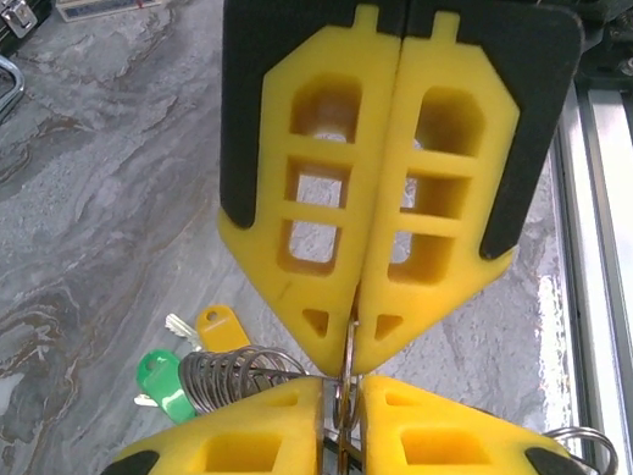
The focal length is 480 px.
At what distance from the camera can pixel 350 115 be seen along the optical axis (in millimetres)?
81

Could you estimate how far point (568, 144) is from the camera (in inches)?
11.91

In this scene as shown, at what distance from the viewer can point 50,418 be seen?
0.826 ft

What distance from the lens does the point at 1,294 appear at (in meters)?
0.29

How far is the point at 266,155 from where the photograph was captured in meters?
0.08

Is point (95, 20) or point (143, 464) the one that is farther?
point (95, 20)

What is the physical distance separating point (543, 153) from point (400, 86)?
0.083ft

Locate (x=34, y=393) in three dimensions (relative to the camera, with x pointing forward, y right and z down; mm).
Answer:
(259, -149, 83)

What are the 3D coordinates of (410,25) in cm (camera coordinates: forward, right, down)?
(6.7, 1.3, -3.0)

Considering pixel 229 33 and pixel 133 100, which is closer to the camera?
pixel 229 33

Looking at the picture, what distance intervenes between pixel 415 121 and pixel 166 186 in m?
0.28

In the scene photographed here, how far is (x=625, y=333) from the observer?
239 mm

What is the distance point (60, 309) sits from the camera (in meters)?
0.28

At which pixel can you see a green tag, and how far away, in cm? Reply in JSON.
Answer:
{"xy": [159, 375], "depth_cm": 23.8}

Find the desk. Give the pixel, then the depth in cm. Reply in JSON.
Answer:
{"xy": [83, 210], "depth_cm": 31.9}

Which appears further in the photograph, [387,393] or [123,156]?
[123,156]

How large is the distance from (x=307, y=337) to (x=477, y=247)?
0.03 metres

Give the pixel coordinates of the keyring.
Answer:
(348, 387)

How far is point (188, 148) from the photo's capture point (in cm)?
33.7

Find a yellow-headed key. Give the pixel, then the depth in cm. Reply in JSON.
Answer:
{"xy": [220, 326], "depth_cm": 25.6}
